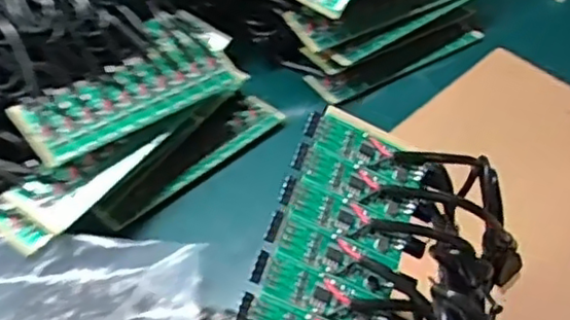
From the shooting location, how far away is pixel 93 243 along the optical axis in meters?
0.38

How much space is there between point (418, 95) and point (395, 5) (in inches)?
2.70

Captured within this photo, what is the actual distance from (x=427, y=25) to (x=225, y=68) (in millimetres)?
165

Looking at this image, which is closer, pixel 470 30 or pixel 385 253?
pixel 385 253

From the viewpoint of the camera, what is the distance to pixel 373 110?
508 mm

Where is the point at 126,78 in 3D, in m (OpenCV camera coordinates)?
(-0.097, -0.049, 0.422)

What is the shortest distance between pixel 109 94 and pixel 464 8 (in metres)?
0.29

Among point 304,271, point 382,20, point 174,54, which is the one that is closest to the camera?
point 304,271

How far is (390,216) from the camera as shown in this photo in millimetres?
217

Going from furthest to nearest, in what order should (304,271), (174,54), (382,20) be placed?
(382,20)
(174,54)
(304,271)

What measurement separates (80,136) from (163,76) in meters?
0.07

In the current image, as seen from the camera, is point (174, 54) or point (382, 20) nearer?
point (174, 54)

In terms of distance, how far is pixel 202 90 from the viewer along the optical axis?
1.457 feet

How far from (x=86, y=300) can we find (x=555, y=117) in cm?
31.5

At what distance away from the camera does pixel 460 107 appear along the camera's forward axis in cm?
45.2

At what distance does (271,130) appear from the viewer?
48.5 centimetres

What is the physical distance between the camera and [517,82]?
466 mm

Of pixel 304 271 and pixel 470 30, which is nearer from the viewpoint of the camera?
pixel 304 271

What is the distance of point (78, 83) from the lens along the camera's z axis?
0.41m

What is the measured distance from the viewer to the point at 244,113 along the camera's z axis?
49.2 centimetres

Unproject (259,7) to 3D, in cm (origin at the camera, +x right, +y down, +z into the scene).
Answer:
(-1.8, -11.2, 51.0)

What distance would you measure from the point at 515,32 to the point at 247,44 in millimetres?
220

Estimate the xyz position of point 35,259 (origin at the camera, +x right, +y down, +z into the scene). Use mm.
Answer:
(-136, 54, 375)
